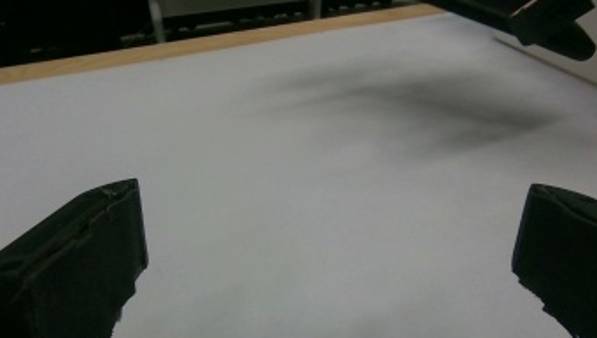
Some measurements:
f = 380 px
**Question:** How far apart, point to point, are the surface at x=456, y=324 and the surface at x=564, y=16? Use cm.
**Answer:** Estimated: 18.9cm.

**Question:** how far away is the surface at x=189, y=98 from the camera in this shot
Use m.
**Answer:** The camera is 0.345m from the surface at x=189, y=98.

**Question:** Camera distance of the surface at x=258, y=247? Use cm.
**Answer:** Maybe 21.7cm.

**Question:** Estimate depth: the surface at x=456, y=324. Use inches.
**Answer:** I'd estimate 7.2in.

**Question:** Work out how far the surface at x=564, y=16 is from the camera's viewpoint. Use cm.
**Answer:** Around 22.7cm.

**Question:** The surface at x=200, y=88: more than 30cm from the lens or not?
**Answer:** yes

